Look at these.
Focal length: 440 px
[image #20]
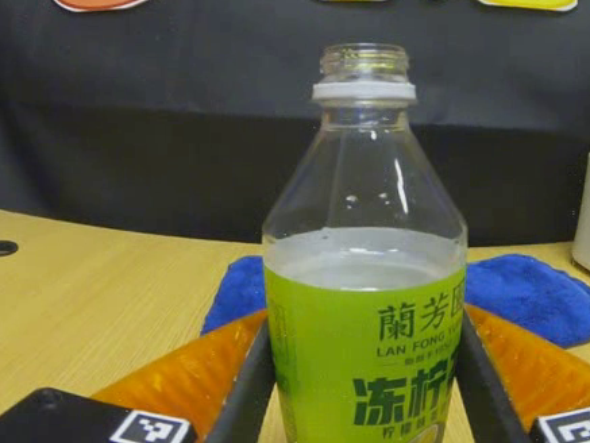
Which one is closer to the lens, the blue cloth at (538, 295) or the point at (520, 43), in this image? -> The blue cloth at (538, 295).
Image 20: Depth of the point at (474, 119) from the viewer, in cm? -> About 42.9 cm.
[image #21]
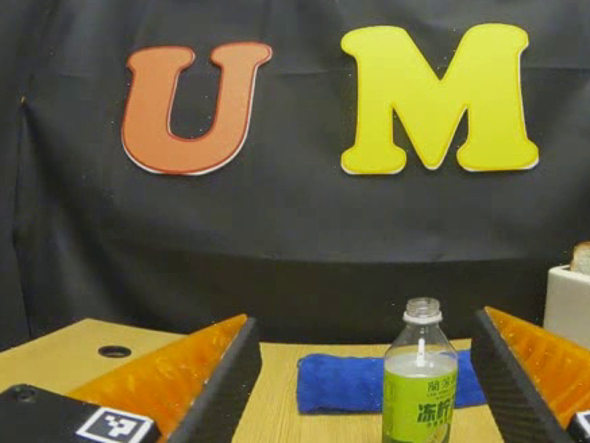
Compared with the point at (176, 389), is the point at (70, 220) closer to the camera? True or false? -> False.
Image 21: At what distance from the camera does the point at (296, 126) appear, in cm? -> About 69.6 cm.
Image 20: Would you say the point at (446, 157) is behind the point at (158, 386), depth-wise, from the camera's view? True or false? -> True.
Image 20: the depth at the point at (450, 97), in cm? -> About 42.5 cm.
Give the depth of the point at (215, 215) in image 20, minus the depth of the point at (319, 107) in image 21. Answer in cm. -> -16.8 cm.
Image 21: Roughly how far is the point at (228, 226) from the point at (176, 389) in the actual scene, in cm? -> About 60.6 cm.
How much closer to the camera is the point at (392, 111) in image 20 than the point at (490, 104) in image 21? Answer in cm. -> 52.0 cm.
